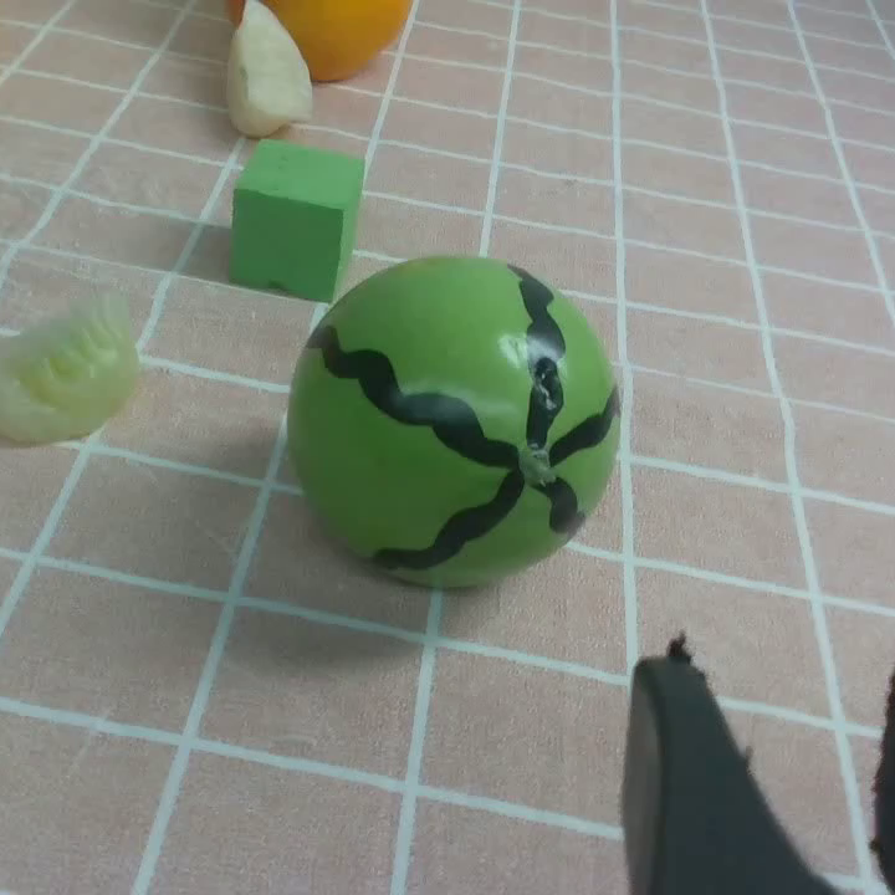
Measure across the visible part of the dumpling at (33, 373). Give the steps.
Physical size ~ 3.1 cm
Opposite edges: (15, 334), (65, 441)
Size in pixels = sqrt((65 - 15)**2 + (441 - 334)**2) = 118 px
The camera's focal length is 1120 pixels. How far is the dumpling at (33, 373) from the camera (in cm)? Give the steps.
Distance from the camera = focal length * physical size / size in pixels = 1120 * 3.1 / 118 = 29.4 cm
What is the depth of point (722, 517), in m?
0.312
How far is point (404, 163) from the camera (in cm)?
43.6
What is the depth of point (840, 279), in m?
0.412
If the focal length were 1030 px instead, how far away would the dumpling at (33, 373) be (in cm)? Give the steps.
Distance from the camera = focal length * physical size / size in pixels = 1030 * 3.1 / 118 = 27.1 cm
